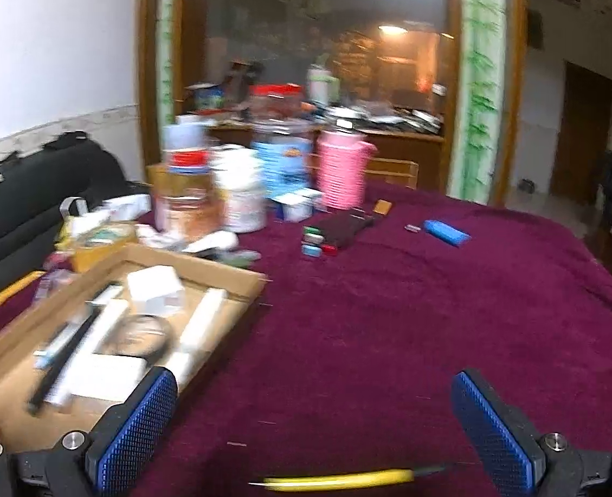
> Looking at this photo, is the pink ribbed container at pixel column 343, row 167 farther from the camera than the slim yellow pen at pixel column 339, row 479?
yes
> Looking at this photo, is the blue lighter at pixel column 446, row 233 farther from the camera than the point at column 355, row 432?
yes
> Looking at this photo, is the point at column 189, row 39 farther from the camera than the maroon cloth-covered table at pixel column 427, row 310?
yes
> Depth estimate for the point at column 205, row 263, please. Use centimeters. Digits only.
33.9
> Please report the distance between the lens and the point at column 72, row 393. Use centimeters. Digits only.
18.7
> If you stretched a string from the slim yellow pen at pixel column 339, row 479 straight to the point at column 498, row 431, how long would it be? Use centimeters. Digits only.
14.7
